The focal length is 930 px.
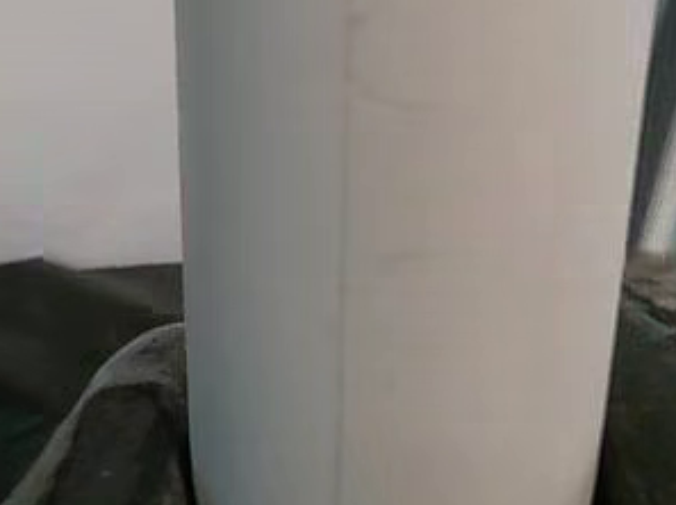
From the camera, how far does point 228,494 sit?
6.7 cm

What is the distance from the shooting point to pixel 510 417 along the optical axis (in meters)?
0.062

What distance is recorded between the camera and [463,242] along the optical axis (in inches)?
2.31

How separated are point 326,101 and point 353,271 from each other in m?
0.011

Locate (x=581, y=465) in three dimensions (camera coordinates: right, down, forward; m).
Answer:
(0.017, 0.015, 0.067)

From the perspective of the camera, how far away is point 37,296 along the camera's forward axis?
0.551 meters

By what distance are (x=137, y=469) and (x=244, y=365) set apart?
11mm

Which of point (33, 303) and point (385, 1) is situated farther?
point (33, 303)

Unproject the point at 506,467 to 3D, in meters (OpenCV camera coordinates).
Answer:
(0.011, 0.014, 0.063)

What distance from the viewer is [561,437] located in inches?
2.55

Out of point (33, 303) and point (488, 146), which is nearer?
point (488, 146)

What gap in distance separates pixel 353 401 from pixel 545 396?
1.3 cm

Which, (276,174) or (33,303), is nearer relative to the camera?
(276,174)

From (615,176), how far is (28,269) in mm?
539

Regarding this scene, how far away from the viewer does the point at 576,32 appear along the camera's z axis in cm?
5.9

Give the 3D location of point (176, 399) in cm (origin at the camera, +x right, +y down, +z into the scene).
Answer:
(-1.3, 1.2, 7.4)

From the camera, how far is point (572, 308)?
2.45 inches

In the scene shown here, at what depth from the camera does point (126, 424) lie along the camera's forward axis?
0.229 ft

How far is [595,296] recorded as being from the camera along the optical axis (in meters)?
0.064
